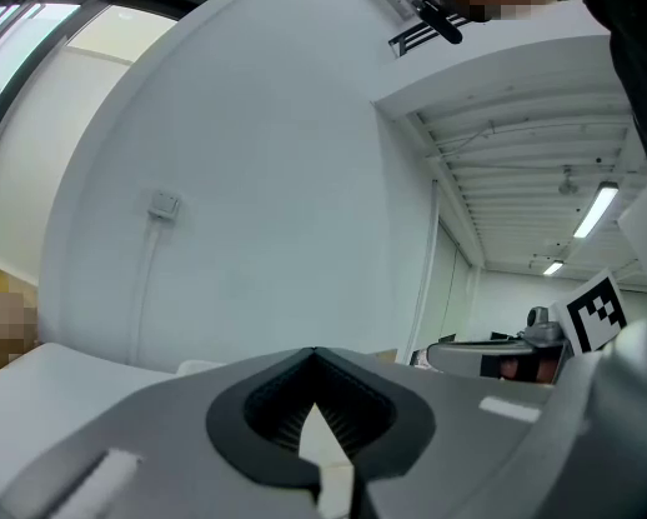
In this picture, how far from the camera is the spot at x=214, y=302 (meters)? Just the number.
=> 0.613
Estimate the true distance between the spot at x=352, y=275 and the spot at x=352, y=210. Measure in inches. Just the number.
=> 14.3
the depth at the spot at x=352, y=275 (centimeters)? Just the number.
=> 105.3
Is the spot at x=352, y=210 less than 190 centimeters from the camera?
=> Yes
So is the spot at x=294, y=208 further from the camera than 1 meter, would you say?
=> No
